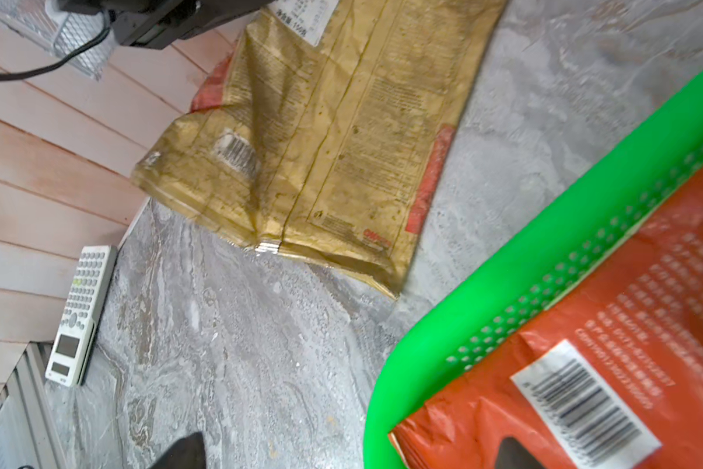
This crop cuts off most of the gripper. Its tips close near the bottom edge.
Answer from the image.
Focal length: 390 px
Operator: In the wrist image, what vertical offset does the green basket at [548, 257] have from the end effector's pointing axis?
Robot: Up by 3 mm.
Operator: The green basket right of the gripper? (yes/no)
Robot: Yes.
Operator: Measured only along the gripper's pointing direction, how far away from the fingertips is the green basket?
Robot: 87 mm.
